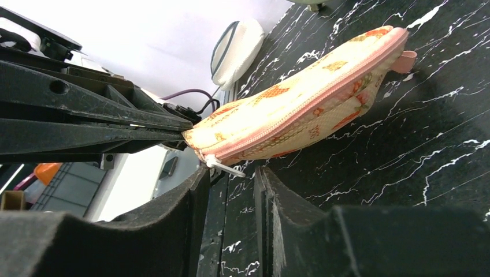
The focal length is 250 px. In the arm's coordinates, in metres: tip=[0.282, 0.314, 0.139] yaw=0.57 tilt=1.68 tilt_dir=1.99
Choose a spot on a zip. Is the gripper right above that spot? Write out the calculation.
Zip: at (373, 60)
Spot straight below the gripper: (231, 169)
Offset right in the picture: about 0.093 m
Offset up in the picture: about 0.041 m
Picture right, in the arm's axes = (cos(yaw), sin(yaw)) = (cos(0.57), sin(0.57)) = (0.842, 0.540)
Picture up, in the arm's axes = (-sin(yaw), cos(yaw)) = (-0.540, 0.842)
Move = offset right * picture right + offset up * picture up = 0.093 * (0.842, 0.540) + 0.041 * (-0.540, 0.842) = (0.056, 0.085) m
Target = tip + move = (0.282, 0.314) + (0.056, 0.085) = (0.338, 0.399) m
Length of the move = sqrt(0.056^2 + 0.085^2) = 0.102 m
Lined up (within 0.02 m)? 0.102 >= 0.02, so no
